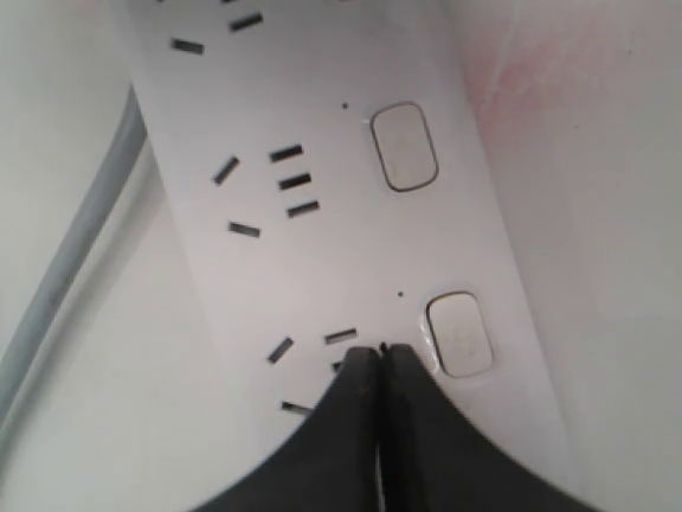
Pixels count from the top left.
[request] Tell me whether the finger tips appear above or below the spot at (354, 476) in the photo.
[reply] Above.
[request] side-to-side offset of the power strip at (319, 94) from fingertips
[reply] Left: 13 mm.
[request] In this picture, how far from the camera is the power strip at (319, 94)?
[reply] 115 mm.
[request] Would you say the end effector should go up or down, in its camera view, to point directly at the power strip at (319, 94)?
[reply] Up.
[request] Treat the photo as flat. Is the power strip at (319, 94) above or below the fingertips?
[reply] Above.
